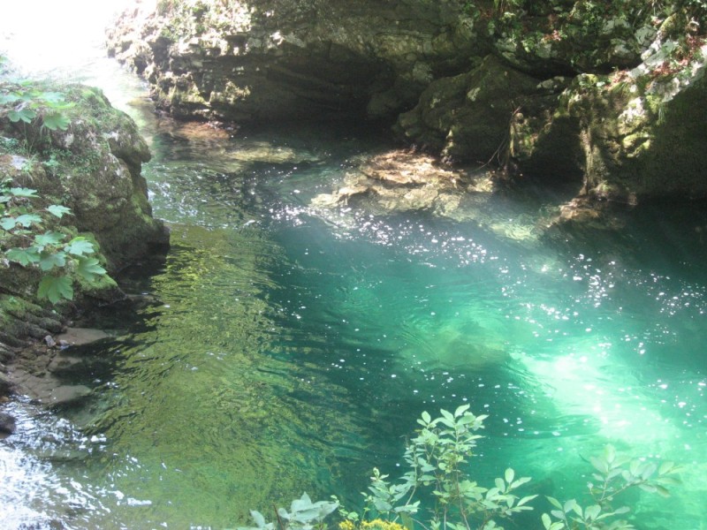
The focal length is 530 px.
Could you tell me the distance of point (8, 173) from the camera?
5.74 meters

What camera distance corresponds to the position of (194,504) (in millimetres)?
3922

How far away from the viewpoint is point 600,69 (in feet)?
26.9

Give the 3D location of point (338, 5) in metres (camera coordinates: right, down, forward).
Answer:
(-0.28, -5.01, 10.30)

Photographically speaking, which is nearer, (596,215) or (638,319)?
(638,319)

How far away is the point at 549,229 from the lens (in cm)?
789

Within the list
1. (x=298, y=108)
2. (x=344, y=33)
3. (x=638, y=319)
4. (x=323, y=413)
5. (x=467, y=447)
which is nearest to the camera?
(x=467, y=447)

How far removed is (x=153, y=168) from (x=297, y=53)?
3.73 meters

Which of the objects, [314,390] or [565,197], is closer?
[314,390]

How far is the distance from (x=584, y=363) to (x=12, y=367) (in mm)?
5656

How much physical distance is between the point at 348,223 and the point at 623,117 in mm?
4307

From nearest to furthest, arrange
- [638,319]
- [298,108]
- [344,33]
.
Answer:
[638,319], [344,33], [298,108]

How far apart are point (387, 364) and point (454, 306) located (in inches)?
57.9

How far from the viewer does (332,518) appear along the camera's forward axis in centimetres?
398

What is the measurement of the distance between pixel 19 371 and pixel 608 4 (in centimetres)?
906

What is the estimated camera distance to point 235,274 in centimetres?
721

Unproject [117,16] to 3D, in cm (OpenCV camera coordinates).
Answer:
(-807, -852, 1825)

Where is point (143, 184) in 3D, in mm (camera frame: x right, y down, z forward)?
(-3177, -1224, 8062)

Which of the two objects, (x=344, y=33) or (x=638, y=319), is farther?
(x=344, y=33)

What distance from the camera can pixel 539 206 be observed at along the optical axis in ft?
27.6

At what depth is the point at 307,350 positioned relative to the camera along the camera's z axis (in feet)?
19.1

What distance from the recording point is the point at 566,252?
7.45 m

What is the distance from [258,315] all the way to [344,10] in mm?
6860
